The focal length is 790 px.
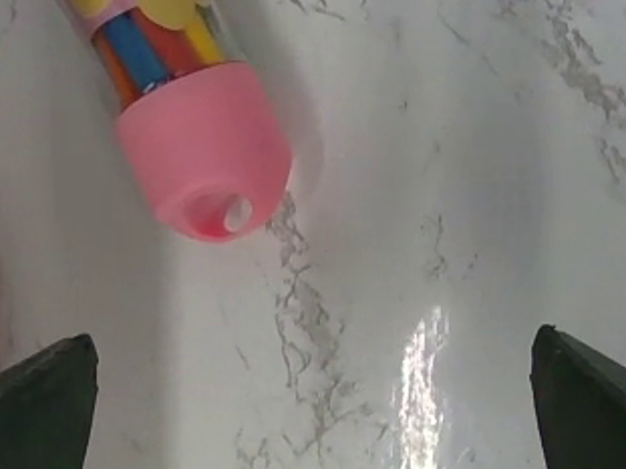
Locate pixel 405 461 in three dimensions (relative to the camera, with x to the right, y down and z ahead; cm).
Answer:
(2.7, 6.7, 23.1)

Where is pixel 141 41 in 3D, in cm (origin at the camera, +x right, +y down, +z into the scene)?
(-4.4, -5.0, 20.5)

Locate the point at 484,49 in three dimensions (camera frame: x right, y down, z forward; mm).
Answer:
(47, -51, 219)

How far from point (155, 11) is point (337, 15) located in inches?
2.14

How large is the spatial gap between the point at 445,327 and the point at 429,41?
81 mm

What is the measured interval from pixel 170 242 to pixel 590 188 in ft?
0.416

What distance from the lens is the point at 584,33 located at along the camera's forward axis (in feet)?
0.691

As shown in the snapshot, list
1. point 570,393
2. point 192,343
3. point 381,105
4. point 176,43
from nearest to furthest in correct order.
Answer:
point 570,393, point 176,43, point 381,105, point 192,343

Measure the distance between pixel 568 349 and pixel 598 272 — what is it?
0.286 feet

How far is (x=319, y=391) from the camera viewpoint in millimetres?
238

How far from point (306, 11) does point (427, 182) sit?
0.062m

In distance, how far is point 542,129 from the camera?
215 mm

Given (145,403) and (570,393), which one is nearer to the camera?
(570,393)

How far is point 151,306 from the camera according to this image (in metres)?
0.253

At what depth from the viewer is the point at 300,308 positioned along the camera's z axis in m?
0.238

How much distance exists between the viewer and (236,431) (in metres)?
0.247

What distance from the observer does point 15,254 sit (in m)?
0.268

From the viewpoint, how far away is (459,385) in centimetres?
22.5

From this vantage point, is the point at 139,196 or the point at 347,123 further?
the point at 139,196

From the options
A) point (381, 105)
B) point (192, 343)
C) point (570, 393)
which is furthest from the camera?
point (192, 343)

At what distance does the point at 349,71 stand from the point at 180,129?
0.057 meters

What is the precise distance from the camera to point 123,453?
0.850 feet

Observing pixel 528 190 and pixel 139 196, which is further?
pixel 139 196
